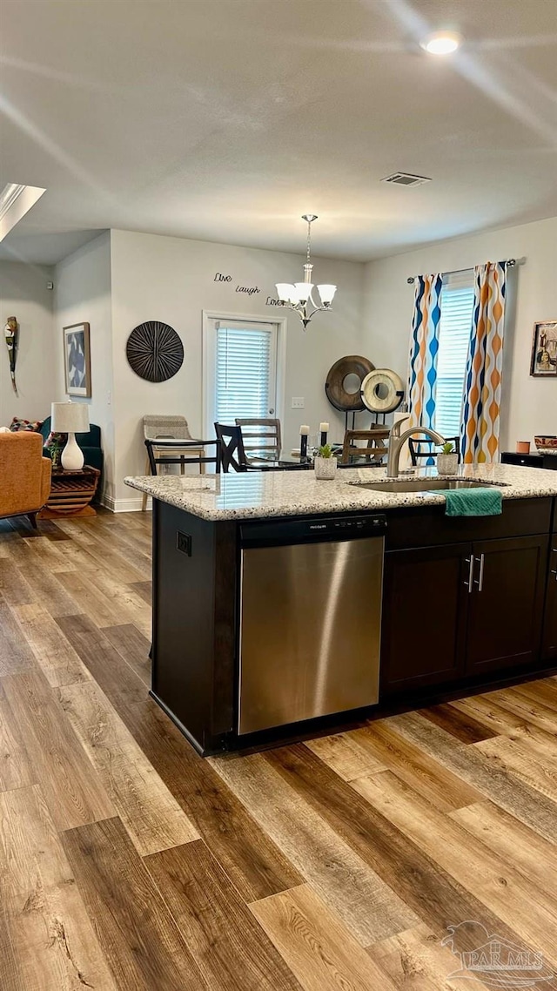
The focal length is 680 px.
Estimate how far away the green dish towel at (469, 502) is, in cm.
274.4
